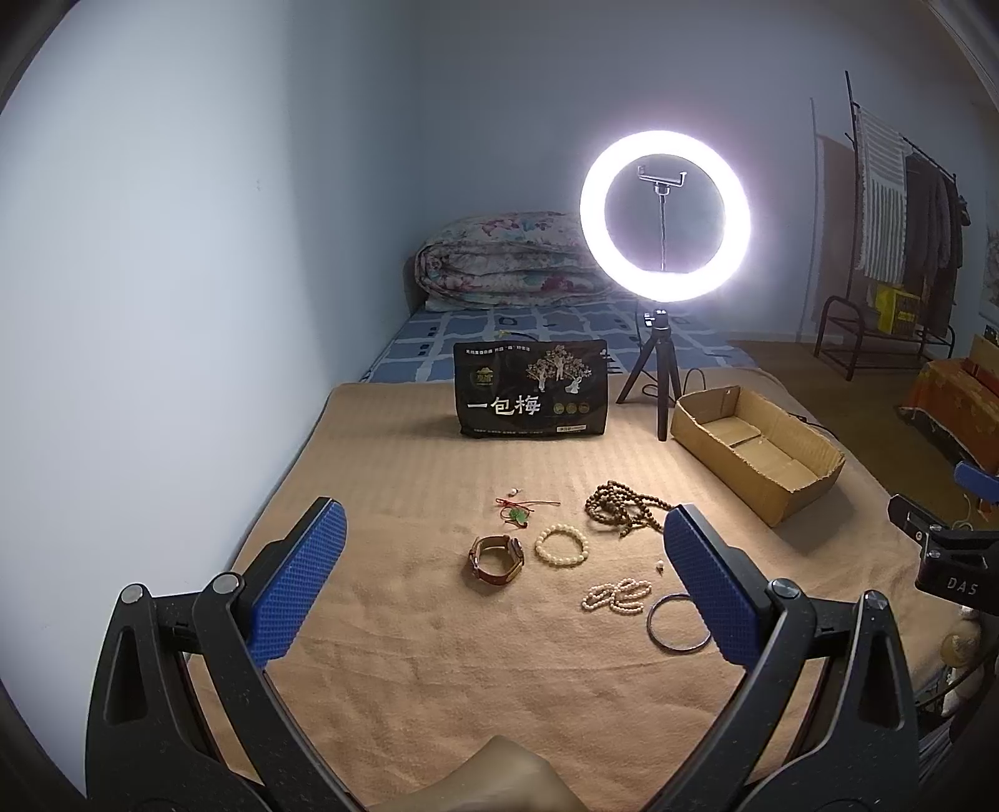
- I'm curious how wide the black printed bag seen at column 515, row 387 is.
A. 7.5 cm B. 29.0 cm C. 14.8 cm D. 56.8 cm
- C
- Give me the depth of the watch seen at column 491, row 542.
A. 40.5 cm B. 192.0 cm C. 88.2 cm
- A
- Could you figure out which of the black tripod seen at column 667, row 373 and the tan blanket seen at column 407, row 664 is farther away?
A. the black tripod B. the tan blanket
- A
